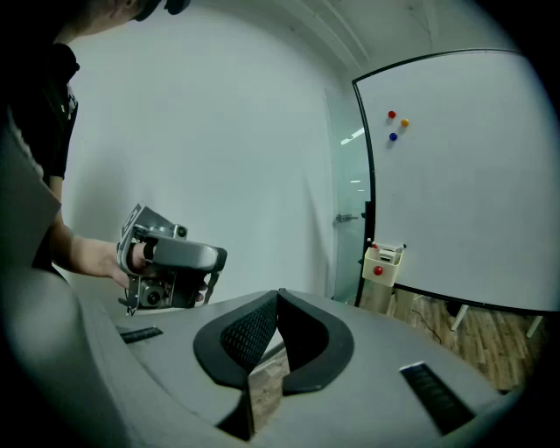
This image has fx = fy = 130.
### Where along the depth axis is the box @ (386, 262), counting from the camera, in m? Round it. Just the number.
0.35

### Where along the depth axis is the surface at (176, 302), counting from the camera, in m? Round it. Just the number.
0.13

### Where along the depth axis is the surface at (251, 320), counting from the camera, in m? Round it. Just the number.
0.07

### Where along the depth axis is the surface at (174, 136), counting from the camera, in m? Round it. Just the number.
0.41

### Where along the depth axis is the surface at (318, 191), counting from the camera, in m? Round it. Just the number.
1.00

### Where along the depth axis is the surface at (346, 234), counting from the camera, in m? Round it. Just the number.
1.19

